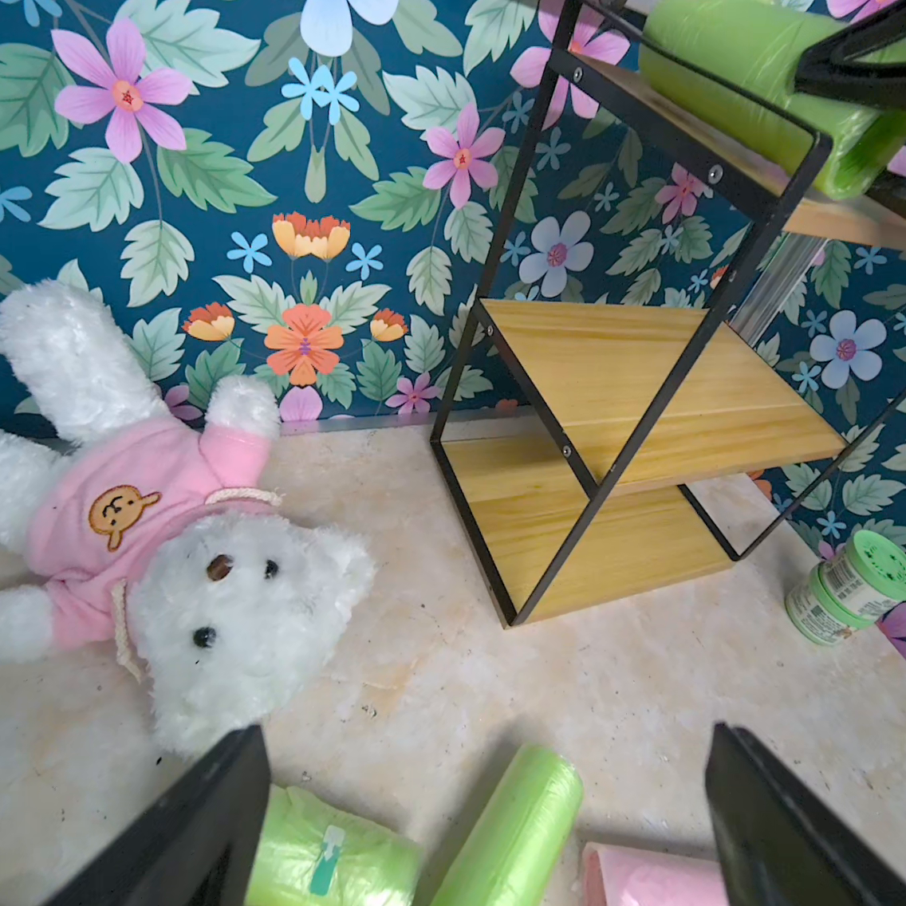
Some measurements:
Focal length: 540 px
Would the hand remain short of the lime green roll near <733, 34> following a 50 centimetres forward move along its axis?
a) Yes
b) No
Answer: b) No
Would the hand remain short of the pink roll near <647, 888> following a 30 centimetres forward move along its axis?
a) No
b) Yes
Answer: a) No
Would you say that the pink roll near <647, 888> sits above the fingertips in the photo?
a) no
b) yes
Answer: a) no
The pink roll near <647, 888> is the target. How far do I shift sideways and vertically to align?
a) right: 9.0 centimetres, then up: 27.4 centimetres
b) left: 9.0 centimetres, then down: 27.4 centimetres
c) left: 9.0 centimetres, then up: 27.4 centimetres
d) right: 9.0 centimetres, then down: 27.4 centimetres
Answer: d) right: 9.0 centimetres, then down: 27.4 centimetres
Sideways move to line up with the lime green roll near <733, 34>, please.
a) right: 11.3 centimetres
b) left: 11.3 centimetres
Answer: a) right: 11.3 centimetres
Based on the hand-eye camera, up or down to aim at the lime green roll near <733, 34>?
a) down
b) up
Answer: b) up
